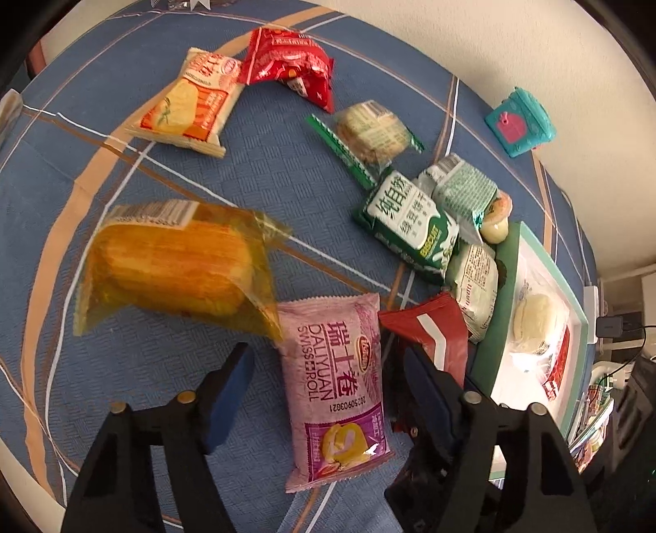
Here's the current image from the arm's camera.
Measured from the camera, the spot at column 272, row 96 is 6.0 inches away.
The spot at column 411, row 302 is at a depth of 6.3 inches.
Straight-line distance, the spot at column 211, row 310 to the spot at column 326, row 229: 3.3 inches.
